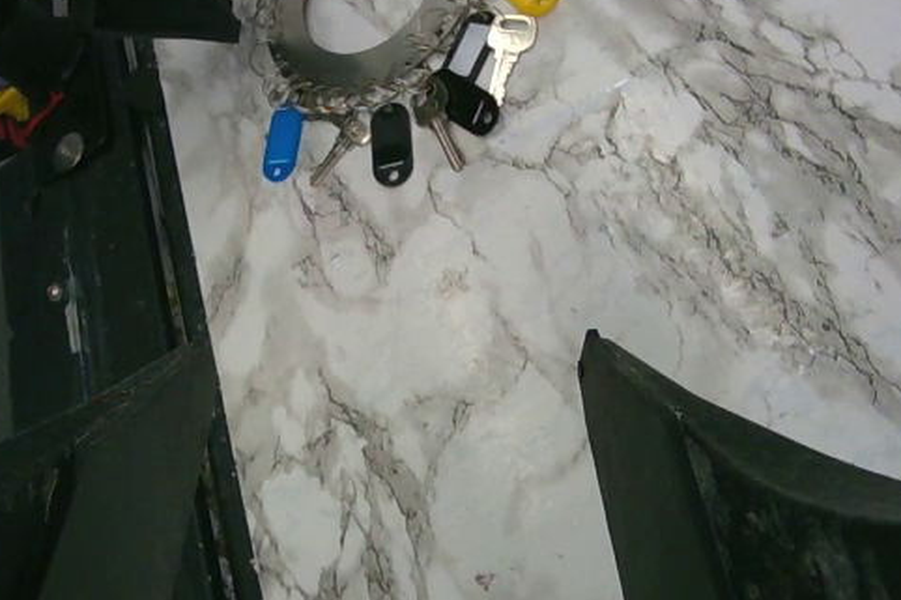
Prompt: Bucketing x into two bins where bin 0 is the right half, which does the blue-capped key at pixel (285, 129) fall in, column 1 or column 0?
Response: column 1

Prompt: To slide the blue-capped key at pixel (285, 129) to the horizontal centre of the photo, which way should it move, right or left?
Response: right

